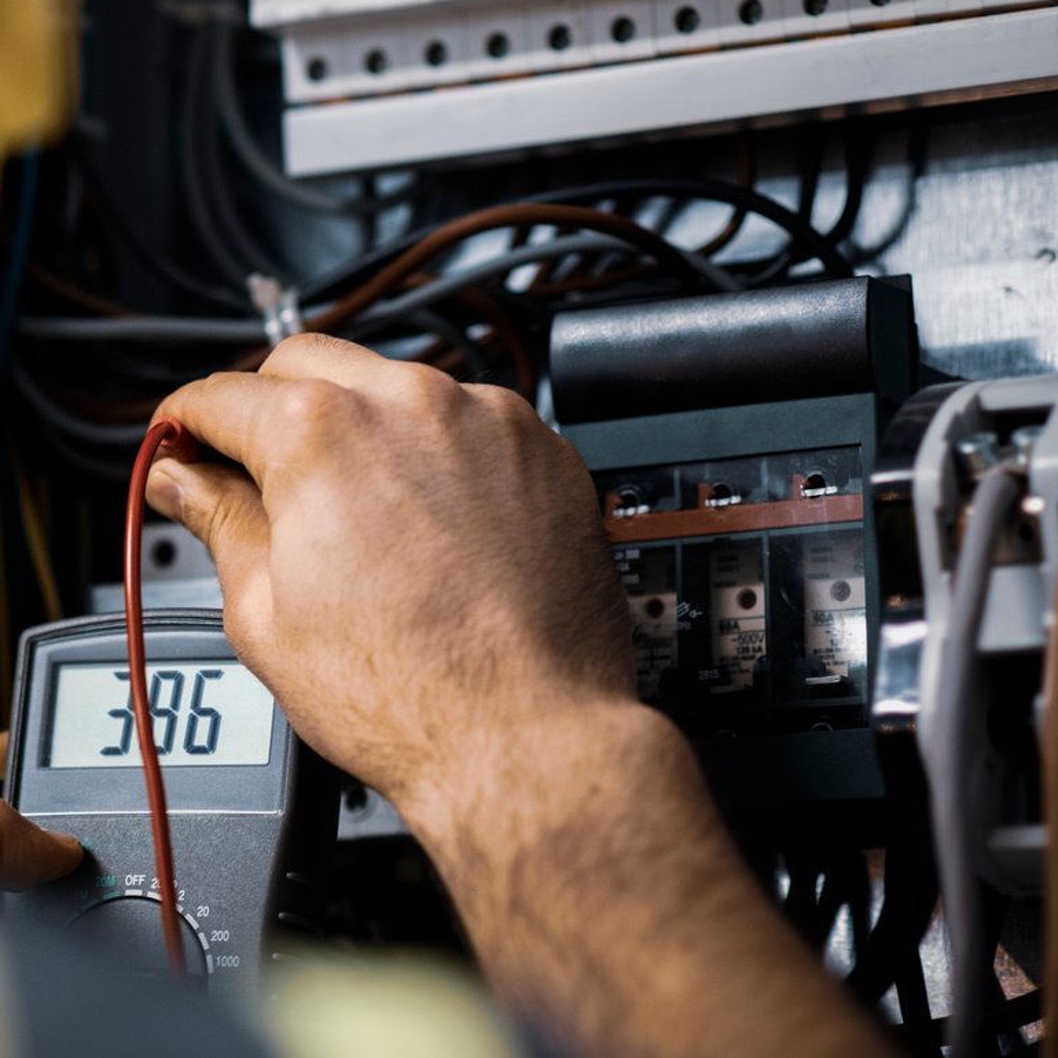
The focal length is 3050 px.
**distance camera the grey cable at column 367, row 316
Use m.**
0.986

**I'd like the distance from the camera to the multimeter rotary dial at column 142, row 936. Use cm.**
83.9

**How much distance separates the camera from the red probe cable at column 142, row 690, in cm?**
82.6

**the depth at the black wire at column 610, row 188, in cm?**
96.0

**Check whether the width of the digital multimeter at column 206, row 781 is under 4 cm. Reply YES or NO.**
NO.

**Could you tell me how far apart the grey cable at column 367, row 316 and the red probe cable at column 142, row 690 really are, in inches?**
8.0

